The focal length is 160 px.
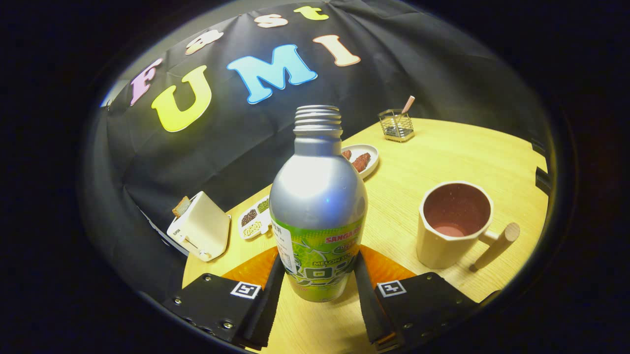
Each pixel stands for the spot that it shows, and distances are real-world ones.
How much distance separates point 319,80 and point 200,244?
825mm

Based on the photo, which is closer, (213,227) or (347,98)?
(213,227)

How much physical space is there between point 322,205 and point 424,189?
0.944 ft

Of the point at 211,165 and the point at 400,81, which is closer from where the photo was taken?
the point at 211,165

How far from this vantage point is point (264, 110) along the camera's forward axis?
1.834 feet

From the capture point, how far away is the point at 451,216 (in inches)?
6.24

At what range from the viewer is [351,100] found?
0.68 meters

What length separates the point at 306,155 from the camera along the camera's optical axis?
0.286 feet

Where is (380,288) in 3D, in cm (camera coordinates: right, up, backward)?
(3.3, -6.6, -6.5)

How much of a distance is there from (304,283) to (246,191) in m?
0.61

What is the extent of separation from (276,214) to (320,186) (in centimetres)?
3.1

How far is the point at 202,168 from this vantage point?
532 mm

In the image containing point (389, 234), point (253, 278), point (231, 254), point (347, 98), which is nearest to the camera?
point (253, 278)

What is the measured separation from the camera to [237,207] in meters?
0.57

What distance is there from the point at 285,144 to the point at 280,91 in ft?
0.88

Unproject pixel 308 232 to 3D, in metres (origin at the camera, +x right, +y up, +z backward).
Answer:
(-0.006, -0.029, -0.081)

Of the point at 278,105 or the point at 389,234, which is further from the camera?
the point at 278,105

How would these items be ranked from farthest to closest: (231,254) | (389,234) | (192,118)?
(192,118) → (231,254) → (389,234)

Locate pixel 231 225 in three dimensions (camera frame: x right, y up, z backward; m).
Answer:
(-0.300, -0.163, -0.469)

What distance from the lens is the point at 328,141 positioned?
0.276ft

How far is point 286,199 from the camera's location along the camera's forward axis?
0.270ft

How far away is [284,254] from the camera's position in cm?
10.0

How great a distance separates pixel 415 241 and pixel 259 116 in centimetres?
66.7
